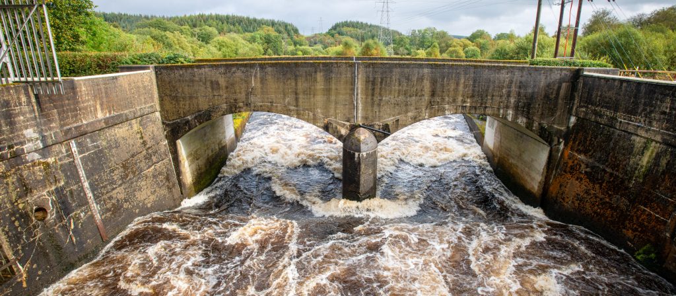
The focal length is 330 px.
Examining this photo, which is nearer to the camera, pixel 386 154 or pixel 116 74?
pixel 116 74

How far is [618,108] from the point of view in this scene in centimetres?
1098

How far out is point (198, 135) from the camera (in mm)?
15508

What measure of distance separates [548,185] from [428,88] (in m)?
6.25

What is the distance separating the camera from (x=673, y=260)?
912 cm

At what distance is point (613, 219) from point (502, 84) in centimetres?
578

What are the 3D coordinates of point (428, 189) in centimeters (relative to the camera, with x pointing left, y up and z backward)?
(-433, -198, -1602)

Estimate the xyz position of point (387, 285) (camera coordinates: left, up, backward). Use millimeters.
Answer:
(-1401, -3850, -9359)

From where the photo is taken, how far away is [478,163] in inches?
754

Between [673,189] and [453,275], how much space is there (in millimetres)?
6497

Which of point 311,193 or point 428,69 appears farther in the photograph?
point 311,193

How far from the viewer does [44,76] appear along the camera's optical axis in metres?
8.78

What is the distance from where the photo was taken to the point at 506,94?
1290 cm

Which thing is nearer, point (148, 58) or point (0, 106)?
point (0, 106)

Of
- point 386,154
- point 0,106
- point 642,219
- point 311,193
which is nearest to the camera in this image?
point 0,106

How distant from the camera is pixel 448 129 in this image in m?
25.6

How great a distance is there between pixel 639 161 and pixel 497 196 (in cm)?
572

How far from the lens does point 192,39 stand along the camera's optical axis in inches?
2087

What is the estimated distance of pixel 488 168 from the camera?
18453 mm

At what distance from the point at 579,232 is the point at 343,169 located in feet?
28.7

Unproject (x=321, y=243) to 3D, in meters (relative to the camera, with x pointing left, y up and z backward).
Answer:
(0.58, -3.26, -11.39)

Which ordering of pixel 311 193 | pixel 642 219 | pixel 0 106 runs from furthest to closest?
pixel 311 193
pixel 642 219
pixel 0 106

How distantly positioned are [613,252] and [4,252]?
55.8ft
